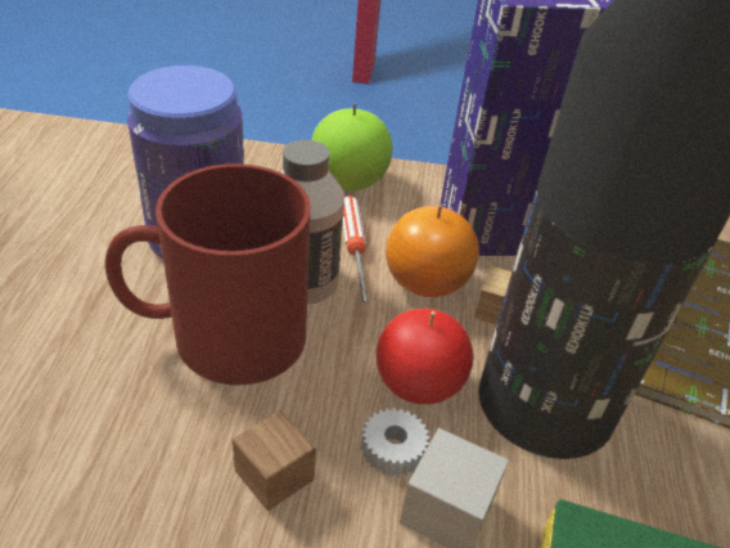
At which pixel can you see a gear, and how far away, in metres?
(393, 453), 0.406 metres

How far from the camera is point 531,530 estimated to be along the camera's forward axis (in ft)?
1.286

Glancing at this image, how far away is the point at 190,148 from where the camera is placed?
1.515 ft

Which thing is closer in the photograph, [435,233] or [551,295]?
[551,295]

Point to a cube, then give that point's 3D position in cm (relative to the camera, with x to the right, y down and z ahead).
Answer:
(453, 492), at (4.5, 11.1, 35.9)

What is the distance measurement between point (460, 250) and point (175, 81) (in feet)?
0.740

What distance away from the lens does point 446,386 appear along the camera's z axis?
1.387 ft

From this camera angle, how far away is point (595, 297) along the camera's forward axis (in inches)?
13.65

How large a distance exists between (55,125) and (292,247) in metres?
0.394

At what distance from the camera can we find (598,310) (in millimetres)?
351

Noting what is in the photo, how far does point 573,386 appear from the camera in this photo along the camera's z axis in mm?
387

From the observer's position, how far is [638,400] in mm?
470

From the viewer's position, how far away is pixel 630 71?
0.287 meters

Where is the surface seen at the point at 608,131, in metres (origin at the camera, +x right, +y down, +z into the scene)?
(0.101, -0.059, 0.302)

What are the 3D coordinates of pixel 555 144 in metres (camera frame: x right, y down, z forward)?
(0.089, -0.060, 0.337)

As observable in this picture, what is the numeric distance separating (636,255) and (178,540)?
0.272m

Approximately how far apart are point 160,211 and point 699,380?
36.1 cm

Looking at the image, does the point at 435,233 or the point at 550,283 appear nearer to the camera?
the point at 550,283

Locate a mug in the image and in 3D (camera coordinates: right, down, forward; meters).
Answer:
(228, 292), at (-0.078, 0.011, 0.398)
